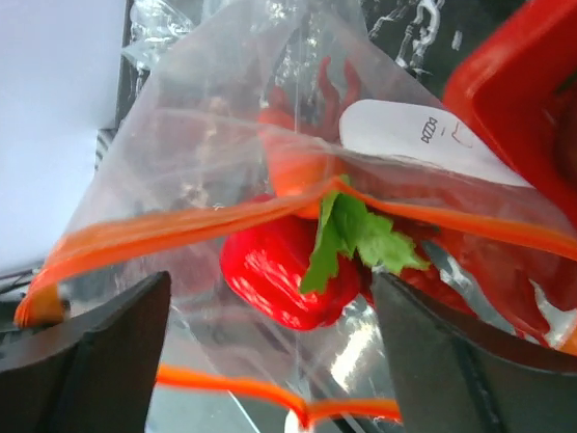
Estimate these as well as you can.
Question: Answer this for the image: point column 67, row 48 closer to the camera than point column 510, row 199? Write 1 for yes and 0 for no.
Answer: 0

Question: the depth at point column 371, row 62? Tell me briefly.
Answer: 28.5 centimeters, roughly.

Question: How far is point column 91, row 0 from me, looking through this camera? Tell me briefly.
Answer: Depth: 56.3 centimeters.

Question: Estimate the distance between the camera and point column 5, row 12. Tell me briefly.
Answer: 51.1 centimeters or so.

